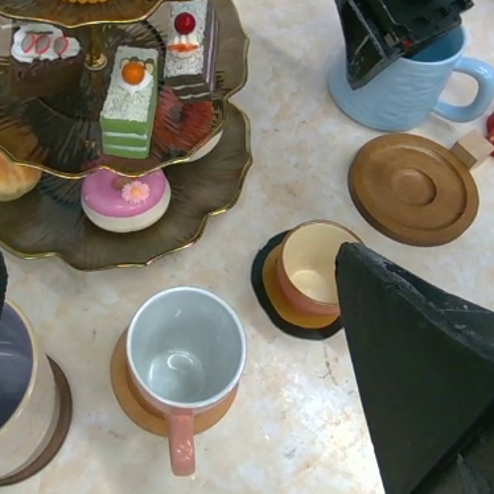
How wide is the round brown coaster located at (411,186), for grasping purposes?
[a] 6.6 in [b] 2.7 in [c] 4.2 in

[c]

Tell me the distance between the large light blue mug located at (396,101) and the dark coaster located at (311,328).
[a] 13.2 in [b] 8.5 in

[b]

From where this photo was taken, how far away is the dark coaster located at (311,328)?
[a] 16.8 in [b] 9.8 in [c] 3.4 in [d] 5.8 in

[a]

